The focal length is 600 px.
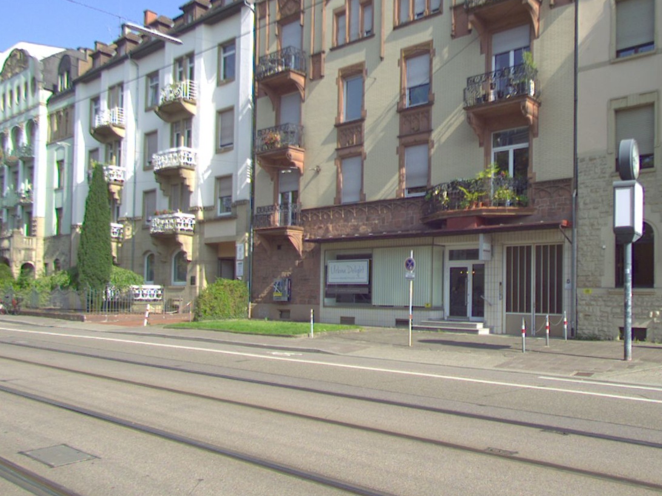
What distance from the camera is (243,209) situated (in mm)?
30553

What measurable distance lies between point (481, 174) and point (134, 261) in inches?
978

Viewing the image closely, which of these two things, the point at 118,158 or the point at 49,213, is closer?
the point at 118,158

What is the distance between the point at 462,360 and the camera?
49.0ft

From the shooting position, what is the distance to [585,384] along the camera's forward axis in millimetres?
11181

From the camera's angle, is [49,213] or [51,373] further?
[49,213]

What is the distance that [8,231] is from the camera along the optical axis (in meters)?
51.5

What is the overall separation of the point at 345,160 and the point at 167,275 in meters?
13.9

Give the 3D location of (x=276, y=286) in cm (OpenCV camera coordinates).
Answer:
(-246, 175, 2828)

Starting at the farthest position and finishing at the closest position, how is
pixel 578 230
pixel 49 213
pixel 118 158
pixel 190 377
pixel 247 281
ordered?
pixel 49 213 > pixel 118 158 > pixel 247 281 > pixel 578 230 > pixel 190 377

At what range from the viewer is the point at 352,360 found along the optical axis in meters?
15.4

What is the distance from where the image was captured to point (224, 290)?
28.6 m

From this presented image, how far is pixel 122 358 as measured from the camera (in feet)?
47.0

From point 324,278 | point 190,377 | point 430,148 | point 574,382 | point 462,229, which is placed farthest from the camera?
point 324,278

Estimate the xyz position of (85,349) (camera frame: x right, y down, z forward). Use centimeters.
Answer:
(-651, 265, 1661)

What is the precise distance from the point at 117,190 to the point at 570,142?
28.7m

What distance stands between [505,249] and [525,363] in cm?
734

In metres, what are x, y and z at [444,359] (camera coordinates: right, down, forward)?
(2.92, 2.78, 15.22)

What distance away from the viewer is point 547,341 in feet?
54.4

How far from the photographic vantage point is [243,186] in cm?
3069

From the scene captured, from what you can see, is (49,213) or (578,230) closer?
(578,230)

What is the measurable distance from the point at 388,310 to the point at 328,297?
3699mm

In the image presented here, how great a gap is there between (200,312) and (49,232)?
24680 mm
